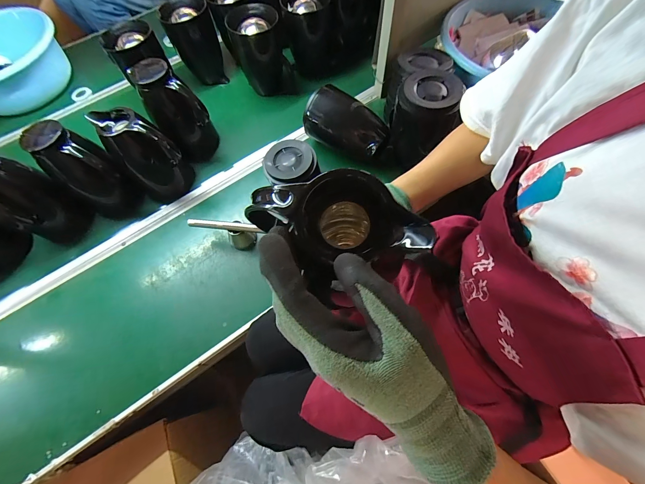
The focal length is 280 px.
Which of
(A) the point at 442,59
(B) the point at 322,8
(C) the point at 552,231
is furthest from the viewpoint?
(B) the point at 322,8

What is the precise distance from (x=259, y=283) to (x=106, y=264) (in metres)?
0.369

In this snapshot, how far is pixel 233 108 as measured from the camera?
0.805 meters

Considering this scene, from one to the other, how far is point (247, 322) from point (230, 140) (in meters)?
0.504

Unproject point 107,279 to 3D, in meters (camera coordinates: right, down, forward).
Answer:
(-0.492, 0.085, 0.646)

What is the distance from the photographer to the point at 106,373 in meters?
0.566

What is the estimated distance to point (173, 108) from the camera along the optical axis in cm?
67.6

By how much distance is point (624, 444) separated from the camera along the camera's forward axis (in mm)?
203

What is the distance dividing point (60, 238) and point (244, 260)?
453 mm

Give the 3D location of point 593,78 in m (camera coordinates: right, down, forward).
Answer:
(0.195, -0.117, 0.203)

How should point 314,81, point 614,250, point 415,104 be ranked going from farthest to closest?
point 314,81, point 415,104, point 614,250

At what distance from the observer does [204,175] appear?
0.746 m

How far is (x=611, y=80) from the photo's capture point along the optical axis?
194mm

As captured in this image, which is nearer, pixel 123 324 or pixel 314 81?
pixel 123 324

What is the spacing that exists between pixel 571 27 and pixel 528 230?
173mm

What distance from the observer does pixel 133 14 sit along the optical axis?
42.67 inches

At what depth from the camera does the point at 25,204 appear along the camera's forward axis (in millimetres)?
592

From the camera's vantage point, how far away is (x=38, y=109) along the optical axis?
2.988 ft

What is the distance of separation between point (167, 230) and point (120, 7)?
981mm

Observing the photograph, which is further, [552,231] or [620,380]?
[552,231]

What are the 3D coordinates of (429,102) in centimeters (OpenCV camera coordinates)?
(20.1, -26.1, 52.8)

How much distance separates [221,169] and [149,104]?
205mm

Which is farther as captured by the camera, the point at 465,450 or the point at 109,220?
the point at 109,220
